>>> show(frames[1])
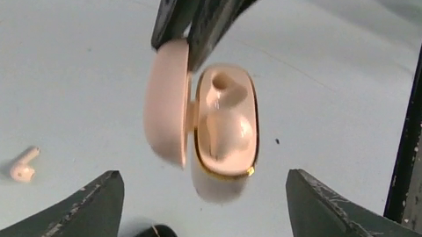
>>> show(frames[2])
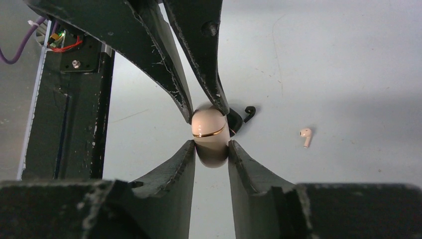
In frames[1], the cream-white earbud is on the left.
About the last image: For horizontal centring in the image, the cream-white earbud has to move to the left.
